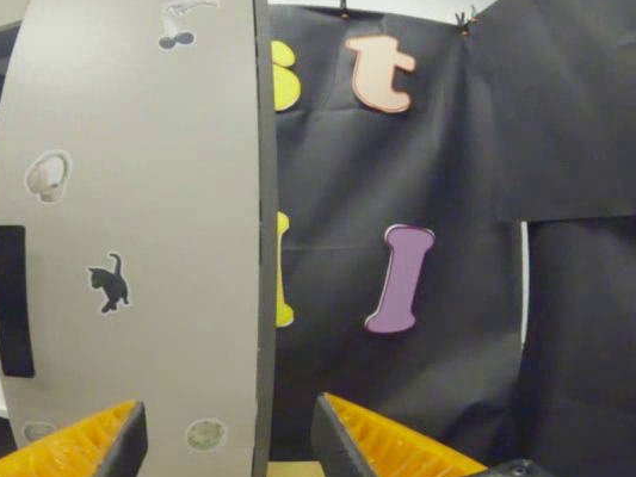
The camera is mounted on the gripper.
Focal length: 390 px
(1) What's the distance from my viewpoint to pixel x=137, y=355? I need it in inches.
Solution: roughly 12 in
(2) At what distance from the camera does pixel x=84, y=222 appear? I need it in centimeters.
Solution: roughly 31 cm
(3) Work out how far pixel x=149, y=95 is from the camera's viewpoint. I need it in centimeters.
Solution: roughly 32 cm
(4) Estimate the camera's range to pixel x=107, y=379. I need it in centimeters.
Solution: roughly 31 cm
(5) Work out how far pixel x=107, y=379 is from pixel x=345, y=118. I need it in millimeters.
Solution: roughly 786 mm
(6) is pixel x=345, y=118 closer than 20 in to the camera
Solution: no
